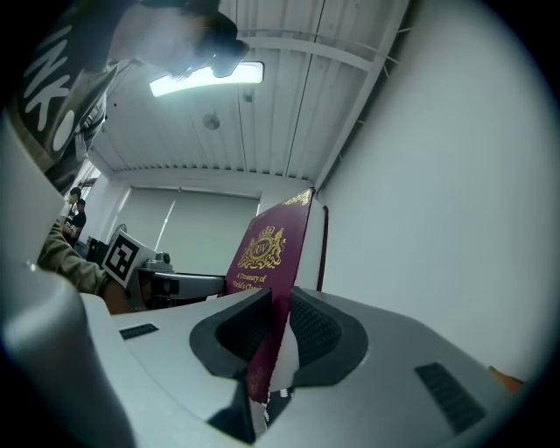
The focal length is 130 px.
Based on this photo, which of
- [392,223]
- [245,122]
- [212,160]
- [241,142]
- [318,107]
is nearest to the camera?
[392,223]

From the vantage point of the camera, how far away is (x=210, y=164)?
7.002 ft

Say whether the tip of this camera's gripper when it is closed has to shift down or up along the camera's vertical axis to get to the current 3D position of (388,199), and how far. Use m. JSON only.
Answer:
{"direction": "up", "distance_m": 0.234}

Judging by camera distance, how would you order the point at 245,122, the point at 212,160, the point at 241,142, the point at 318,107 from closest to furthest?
the point at 318,107, the point at 245,122, the point at 241,142, the point at 212,160

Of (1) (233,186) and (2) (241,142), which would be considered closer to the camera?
(2) (241,142)

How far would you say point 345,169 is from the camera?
154.5 centimetres

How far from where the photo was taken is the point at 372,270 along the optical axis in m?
0.891

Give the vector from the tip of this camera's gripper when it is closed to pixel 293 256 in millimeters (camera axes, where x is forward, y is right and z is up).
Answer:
(12, 19, 22)

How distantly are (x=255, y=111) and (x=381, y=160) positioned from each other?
57.87 inches

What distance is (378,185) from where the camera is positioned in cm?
94.7

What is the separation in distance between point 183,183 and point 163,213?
710mm

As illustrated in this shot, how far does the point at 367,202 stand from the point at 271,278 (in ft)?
4.206

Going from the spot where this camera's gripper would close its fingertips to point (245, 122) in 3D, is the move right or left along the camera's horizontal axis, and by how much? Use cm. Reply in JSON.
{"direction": "left", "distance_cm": 44.7}

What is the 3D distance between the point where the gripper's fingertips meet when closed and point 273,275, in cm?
1.5

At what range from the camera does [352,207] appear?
132.6 centimetres

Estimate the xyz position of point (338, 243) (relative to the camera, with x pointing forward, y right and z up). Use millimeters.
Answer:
(1508, 693, -249)

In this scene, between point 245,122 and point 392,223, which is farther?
point 245,122

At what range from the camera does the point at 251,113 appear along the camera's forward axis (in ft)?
4.346

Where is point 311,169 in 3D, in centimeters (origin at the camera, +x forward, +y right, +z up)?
(208.1, 52.1, 89.6)

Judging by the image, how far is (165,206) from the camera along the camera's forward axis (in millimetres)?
2142

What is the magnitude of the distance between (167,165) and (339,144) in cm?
319.4

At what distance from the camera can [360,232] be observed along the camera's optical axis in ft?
3.745

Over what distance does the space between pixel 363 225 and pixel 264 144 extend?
5.448 ft

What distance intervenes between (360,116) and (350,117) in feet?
0.616

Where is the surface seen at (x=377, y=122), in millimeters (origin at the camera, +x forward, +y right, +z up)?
(907, 922, 954)

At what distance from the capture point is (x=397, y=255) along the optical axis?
2.255ft

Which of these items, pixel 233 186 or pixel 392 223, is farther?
pixel 233 186
